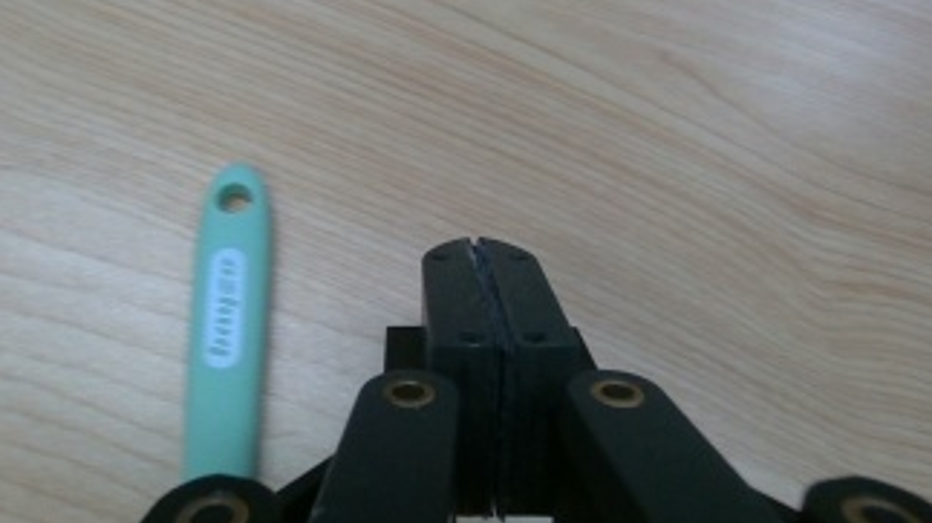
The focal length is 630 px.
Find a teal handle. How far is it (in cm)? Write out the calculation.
Position in the image: (229, 342)
Opposite edges: (190, 320), (265, 325)
Size in pixels = √((265 - 190)² + (325 - 320)²) = 75 px
True size ≈ 1.5 cm
Distance = focal length × true size / size in pixels = 630 × 1.5 / 75 = 12.6 cm
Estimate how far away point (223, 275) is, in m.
0.127
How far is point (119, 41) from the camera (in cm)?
15.4
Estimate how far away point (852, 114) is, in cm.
16.4
